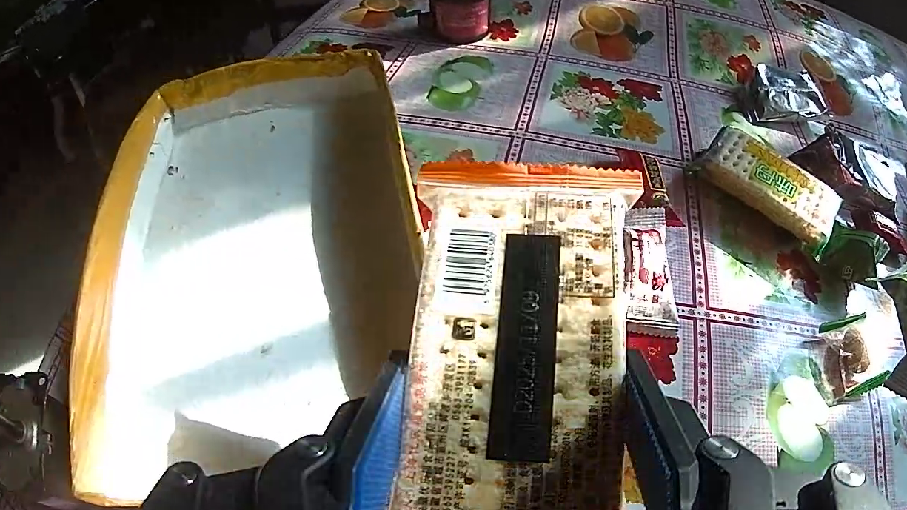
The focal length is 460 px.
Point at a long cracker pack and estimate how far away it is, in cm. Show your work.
Position in the image: (517, 372)
Opposite edges: (408, 374), (622, 384)
Size in the image = sqrt((622 - 408)^2 + (384 - 374)^2) = 214 px
Physical size ≈ 5.2 cm
Depth = focal length * physical size / size in the image = 460 * 5.2 / 214 = 11.2 cm
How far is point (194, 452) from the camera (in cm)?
15.9
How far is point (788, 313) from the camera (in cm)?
23.4
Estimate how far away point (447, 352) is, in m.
0.11
